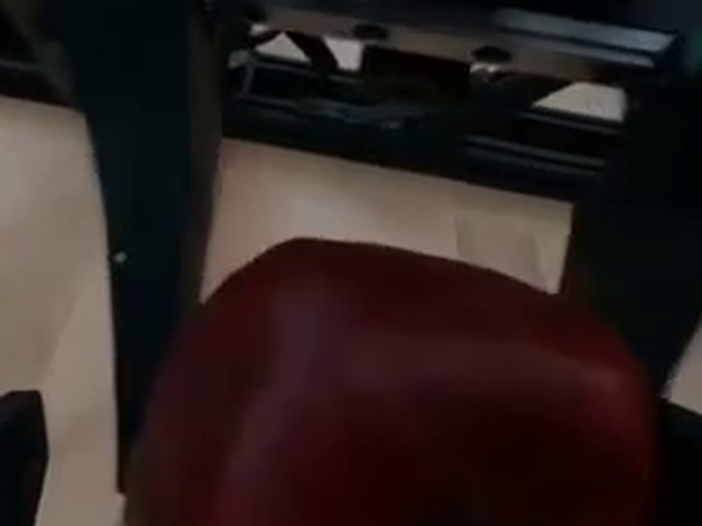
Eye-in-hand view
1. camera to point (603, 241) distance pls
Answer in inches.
5.2 inches.
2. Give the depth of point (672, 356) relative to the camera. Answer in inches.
4.8 inches.
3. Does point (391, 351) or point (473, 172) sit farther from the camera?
Point (473, 172).
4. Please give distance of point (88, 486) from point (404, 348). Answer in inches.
10.0 inches.
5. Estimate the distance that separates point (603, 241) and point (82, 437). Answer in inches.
9.8 inches.
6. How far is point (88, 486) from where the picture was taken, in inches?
12.0 inches.
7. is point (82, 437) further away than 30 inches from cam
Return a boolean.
False
